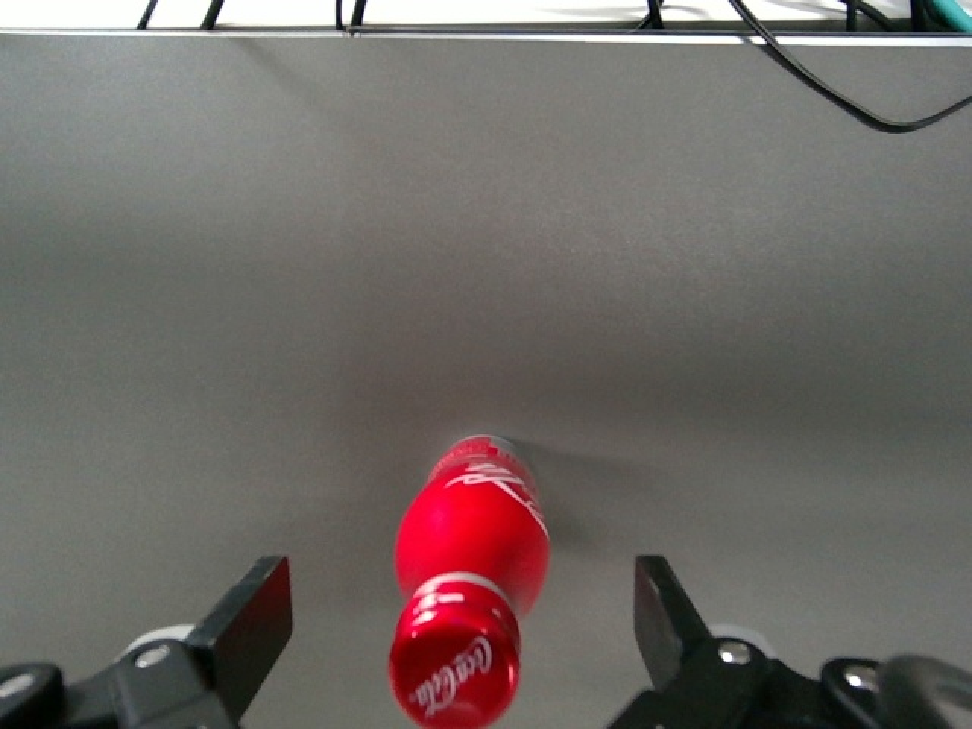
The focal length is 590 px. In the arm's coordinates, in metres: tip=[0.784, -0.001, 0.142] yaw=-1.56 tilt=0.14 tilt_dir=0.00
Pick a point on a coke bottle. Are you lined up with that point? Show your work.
Coke bottle: at (474, 542)
Where the gripper would land: (456, 566)
Offset right in the image ≈ 0.005 m
Offset up in the image ≈ 0.007 m
Image right, in the arm's axes = (cos(yaw), sin(yaw)) = (cos(-1.56), sin(-1.56)) = (0.011, -1.000)
Image up, in the arm's axes = (-sin(yaw), cos(yaw)) = (1.000, 0.011)
Move = offset right × image right + offset up × image up = 0.005 × (0.011, -1.000) + 0.007 × (1.000, 0.011) = (0.007, -0.005) m
Goal = tip + move = (0.784, -0.001) + (0.007, -0.005) = (0.791, -0.006) m
Length of the move = √(0.007² + (-0.005)²) = 0.009 m
Lined up (within 0.02 m)? 0.009 < 0.02, so yes
